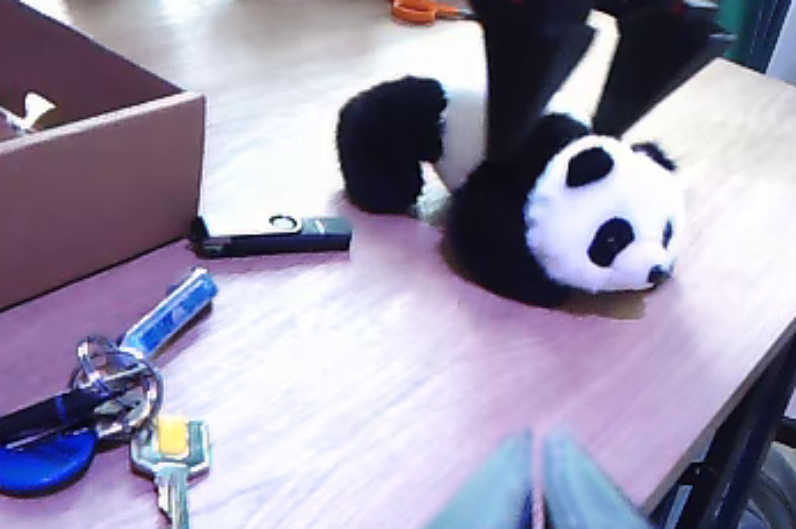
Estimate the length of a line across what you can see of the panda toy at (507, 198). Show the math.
Actual span ~ 16.9 cm
Endpoints: (339, 155), (680, 243)
Span in pixels = sqrt((680 - 339)**2 + (243 - 155)**2) = 352 px
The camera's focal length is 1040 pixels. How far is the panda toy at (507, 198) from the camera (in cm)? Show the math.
Depth = focal length * actual span / span in pixels = 1040 * 16.9 / 352 = 49.9 cm
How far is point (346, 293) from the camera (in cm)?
44.3
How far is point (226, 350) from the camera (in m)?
0.394
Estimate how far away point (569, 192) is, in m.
0.457
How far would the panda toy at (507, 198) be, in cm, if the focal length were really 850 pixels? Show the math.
Depth = focal length * actual span / span in pixels = 850 * 16.9 / 352 = 40.8 cm
